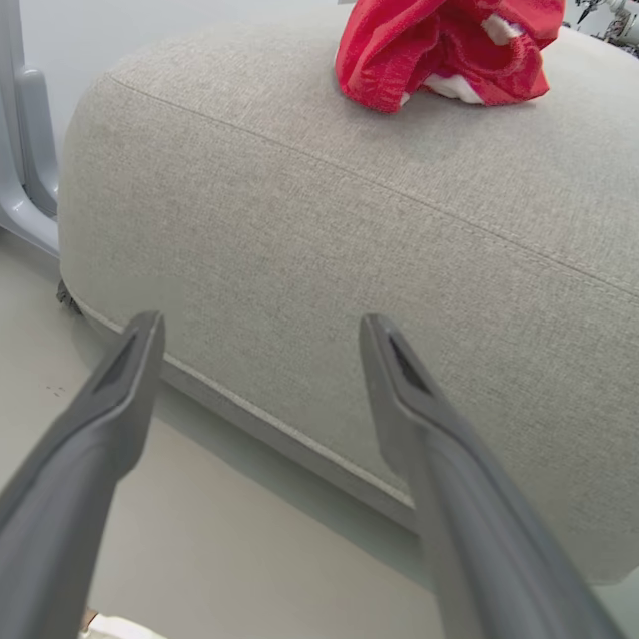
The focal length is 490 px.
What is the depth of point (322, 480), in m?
0.508
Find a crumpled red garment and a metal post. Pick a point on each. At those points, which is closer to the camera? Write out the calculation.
Crumpled red garment: at (444, 32), depth ≈ 32.2 cm
Metal post: at (8, 116), depth ≈ 61.4 cm
Compare the depths: 32.2 < 61.4
Closer: crumpled red garment
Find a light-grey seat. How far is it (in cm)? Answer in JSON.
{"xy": [408, 226], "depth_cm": 29.7}
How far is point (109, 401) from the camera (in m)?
0.082
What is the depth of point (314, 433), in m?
0.393
